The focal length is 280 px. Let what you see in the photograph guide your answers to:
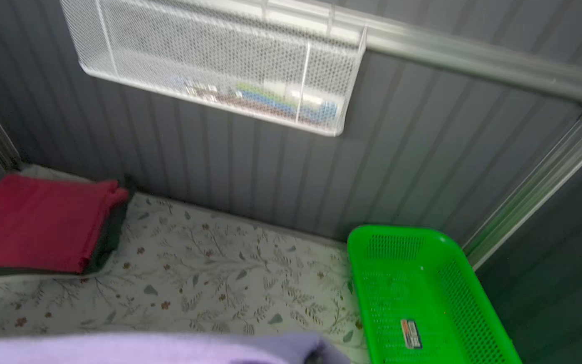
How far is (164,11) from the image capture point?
354 millimetres

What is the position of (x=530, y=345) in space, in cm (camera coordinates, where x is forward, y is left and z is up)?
(45.5, -40.9, -26.2)

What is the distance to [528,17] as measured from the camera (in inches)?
15.20

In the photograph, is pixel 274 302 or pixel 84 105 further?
pixel 84 105

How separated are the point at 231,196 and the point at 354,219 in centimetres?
31.1

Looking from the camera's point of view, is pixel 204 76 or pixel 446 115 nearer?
pixel 204 76

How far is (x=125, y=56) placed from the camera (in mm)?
399

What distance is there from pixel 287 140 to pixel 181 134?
0.774ft

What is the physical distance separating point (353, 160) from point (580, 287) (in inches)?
15.61

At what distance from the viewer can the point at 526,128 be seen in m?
0.472

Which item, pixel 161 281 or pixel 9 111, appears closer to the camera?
pixel 161 281

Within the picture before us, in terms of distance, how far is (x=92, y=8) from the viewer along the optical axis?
0.366m

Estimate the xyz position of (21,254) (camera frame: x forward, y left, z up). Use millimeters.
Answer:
(507, 487, -125)

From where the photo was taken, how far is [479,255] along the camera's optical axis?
62.7 centimetres

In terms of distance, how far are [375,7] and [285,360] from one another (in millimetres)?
456

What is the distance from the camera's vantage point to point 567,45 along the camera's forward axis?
1.297ft

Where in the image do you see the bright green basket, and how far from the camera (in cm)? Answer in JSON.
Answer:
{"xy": [394, 247], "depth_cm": 64.7}

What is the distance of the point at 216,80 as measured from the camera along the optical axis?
16.38 inches
